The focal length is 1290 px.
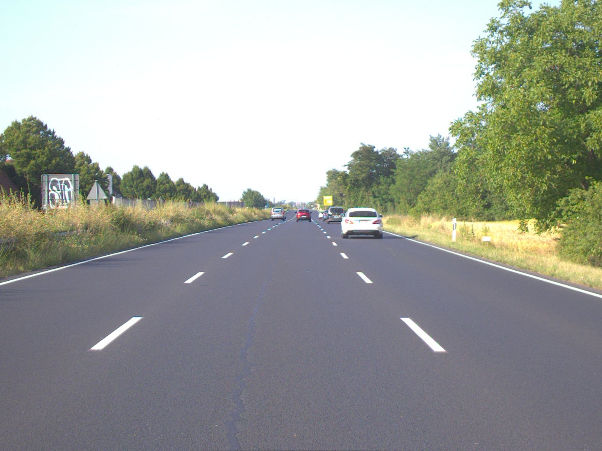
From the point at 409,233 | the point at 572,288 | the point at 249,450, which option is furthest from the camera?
the point at 409,233

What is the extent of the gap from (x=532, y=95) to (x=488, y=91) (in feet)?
9.95

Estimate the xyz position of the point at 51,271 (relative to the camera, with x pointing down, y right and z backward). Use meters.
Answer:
(1.01, -5.47, -28.27)

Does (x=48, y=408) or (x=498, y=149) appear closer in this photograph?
(x=48, y=408)

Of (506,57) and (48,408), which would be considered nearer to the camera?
(48,408)

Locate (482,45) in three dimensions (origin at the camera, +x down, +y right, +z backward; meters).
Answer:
(-6.02, 6.09, -43.38)

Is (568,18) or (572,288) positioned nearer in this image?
(572,288)

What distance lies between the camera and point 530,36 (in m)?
42.5

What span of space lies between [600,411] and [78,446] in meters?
3.93

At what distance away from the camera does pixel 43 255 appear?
1207 inches

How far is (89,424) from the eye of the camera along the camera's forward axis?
8.85 metres

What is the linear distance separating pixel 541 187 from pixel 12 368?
101ft

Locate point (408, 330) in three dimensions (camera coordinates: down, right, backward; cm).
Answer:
(124, 128, -1533)

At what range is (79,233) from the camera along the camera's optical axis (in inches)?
1580

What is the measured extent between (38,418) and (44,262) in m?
21.8

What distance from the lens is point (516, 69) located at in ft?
139

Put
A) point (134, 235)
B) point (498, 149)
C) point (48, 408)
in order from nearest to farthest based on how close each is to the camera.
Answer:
point (48, 408) < point (498, 149) < point (134, 235)

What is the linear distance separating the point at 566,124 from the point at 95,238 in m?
15.7

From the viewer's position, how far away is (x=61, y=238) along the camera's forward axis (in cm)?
3464

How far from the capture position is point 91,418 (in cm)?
909

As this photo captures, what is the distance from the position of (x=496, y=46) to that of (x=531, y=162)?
459 centimetres

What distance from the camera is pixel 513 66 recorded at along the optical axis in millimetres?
43480

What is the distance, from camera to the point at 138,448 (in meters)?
8.01
